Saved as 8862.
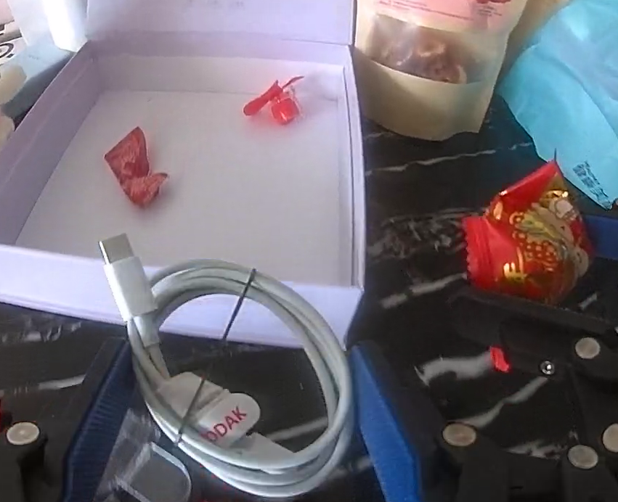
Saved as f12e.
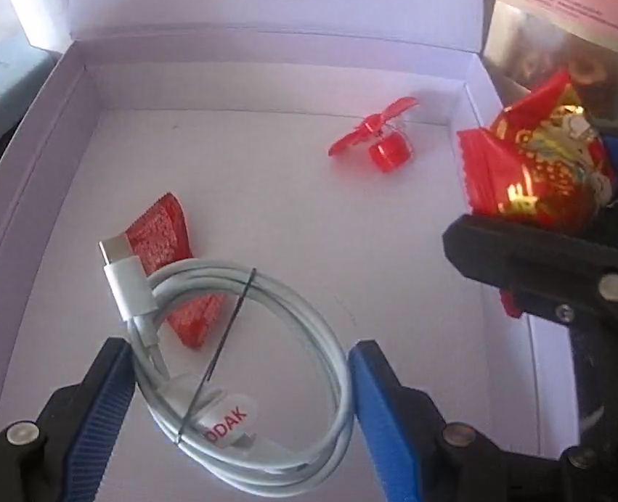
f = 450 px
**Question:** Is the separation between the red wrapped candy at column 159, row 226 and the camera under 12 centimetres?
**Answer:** no

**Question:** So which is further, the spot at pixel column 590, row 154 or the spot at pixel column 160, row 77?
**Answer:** the spot at pixel column 160, row 77

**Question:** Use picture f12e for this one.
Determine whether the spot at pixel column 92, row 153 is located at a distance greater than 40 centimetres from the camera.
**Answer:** no

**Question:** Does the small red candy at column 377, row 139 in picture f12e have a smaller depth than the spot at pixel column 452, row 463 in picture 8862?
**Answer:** no

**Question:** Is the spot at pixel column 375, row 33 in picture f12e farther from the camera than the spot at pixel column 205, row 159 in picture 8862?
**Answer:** no

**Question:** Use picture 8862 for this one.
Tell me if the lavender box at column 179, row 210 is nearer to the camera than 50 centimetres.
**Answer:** yes

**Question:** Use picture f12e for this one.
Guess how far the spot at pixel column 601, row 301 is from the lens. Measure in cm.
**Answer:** 7.3 centimetres

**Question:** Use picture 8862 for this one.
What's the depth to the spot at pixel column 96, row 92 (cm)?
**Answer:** 32.7 centimetres

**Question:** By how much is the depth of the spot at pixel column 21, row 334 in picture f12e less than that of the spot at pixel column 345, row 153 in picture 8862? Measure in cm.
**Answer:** 13.3 centimetres

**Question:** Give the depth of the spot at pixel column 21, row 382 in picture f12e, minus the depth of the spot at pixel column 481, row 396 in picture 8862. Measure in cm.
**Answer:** -6.6 centimetres

